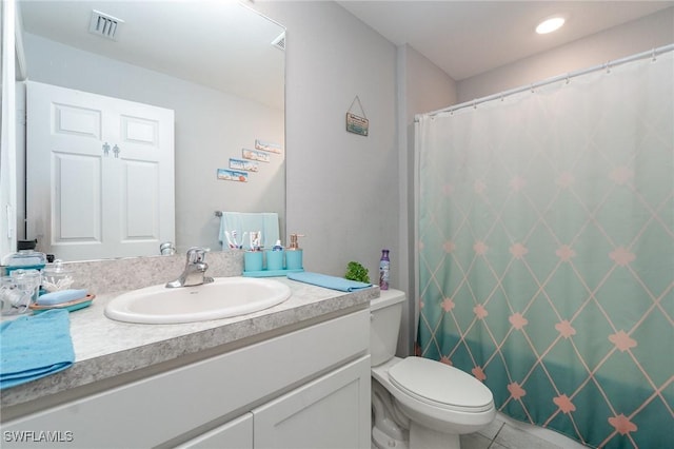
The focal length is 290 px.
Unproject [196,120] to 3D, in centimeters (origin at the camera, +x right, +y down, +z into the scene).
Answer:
(-54, -40, 114)

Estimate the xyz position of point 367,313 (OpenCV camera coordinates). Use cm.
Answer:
(10, 30, 100)

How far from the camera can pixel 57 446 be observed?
1.50 ft

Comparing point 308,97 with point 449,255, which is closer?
point 308,97

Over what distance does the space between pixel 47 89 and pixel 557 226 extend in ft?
6.80

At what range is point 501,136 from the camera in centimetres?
164

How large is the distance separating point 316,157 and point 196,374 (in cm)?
116

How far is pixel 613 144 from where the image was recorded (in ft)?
4.33

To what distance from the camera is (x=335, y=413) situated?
2.90 feet

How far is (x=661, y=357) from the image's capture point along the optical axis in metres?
1.22

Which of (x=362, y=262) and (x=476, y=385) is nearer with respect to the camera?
(x=476, y=385)

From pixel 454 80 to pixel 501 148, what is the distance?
1178 mm

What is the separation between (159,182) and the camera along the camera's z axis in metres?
1.04

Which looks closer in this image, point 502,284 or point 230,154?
point 230,154

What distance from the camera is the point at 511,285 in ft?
5.22

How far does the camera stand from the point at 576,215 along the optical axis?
1408 mm

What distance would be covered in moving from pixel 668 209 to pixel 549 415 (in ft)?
3.61

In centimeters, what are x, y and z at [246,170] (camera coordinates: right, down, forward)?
(-39, -24, 128)

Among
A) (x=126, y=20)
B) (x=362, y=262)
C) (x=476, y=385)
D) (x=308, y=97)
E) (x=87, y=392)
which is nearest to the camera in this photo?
(x=87, y=392)

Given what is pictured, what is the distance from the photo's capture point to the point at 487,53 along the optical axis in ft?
6.89

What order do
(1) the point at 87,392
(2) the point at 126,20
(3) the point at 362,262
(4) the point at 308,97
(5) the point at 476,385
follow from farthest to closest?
(3) the point at 362,262
(4) the point at 308,97
(5) the point at 476,385
(2) the point at 126,20
(1) the point at 87,392

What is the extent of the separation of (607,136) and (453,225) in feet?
2.65

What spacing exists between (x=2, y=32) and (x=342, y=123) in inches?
50.4
